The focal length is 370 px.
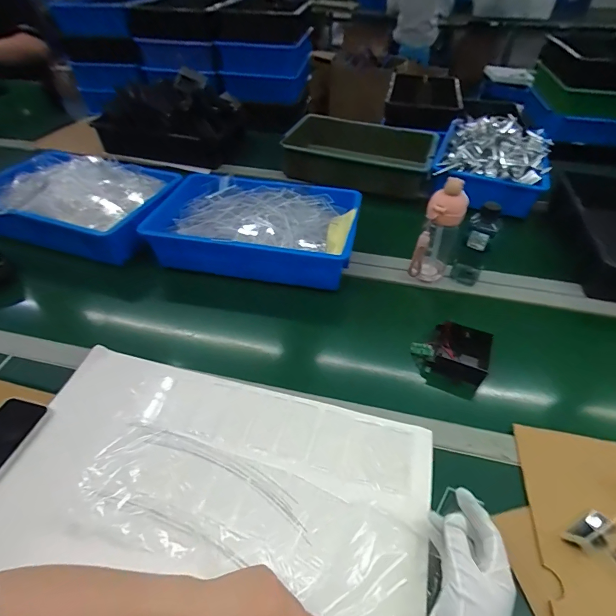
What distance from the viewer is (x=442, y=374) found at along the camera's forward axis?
0.600 m

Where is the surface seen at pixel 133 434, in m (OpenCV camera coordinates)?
(-0.247, 0.179, 0.519)

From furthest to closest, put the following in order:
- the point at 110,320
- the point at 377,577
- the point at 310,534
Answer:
the point at 110,320, the point at 310,534, the point at 377,577

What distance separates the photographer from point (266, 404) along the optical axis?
1.790 feet

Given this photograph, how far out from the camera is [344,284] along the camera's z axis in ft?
2.532

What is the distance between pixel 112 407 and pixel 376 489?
0.397 m

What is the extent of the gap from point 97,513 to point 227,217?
22.41 inches

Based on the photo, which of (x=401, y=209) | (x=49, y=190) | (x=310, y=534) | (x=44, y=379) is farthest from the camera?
(x=401, y=209)

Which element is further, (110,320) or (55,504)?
(110,320)

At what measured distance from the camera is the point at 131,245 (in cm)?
79.0

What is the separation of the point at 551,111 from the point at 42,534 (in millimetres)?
1847

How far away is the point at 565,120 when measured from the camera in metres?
1.379

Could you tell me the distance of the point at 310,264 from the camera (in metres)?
0.699

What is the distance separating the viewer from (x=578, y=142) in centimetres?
140.8

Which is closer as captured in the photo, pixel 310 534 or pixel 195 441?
pixel 310 534

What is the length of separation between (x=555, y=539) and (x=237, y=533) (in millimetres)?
375

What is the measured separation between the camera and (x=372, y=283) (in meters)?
0.773

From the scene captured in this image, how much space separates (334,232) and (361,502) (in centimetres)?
51.1

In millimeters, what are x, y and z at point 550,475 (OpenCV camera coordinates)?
(324, 224, 490)

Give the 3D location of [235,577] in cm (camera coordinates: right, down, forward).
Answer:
(-7.6, 28.2, 38.3)

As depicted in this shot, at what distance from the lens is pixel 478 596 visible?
0.339 m

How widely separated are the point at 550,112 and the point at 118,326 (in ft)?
8.289

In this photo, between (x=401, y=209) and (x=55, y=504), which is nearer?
(x=55, y=504)
